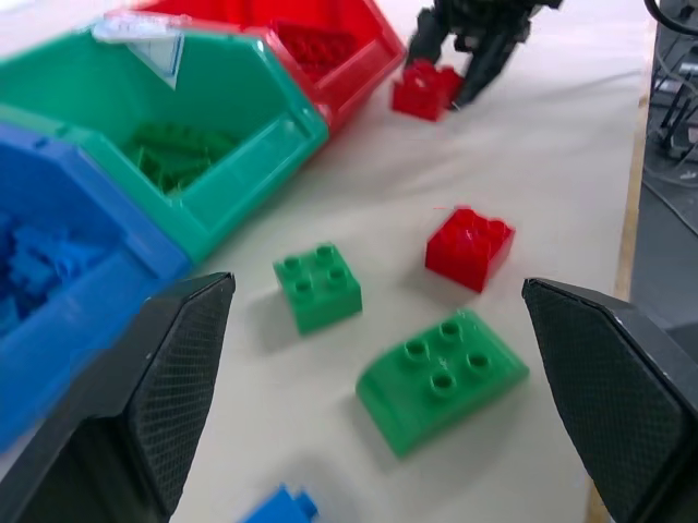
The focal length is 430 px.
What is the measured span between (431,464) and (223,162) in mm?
165

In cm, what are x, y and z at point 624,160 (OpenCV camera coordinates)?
(16.1, -6.0, 24.9)

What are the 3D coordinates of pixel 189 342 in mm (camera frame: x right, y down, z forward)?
(-28, 14, 74)

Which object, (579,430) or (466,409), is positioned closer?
(579,430)

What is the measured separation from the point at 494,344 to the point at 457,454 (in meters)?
0.042

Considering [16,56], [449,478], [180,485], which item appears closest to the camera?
[180,485]

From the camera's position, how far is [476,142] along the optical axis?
0.276 metres

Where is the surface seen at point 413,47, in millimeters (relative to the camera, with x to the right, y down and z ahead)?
(48, -159, 315)

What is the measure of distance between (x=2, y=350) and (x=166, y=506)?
0.113m

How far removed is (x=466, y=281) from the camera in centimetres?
19.6

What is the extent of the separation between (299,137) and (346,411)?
15.7 centimetres

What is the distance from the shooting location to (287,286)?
192 mm

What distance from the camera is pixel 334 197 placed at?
252 mm

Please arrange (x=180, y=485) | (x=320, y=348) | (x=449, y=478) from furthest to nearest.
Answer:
(x=320, y=348) → (x=449, y=478) → (x=180, y=485)

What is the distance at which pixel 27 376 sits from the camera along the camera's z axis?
14.0 centimetres

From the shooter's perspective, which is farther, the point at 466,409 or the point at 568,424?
the point at 466,409

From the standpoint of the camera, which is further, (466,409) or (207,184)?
(207,184)

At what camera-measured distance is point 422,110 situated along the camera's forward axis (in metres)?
0.299

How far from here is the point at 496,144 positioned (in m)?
0.273

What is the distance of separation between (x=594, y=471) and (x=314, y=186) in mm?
214

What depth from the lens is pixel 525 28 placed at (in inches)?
11.27

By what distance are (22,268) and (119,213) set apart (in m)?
0.079

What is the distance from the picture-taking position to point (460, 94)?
29.8 cm
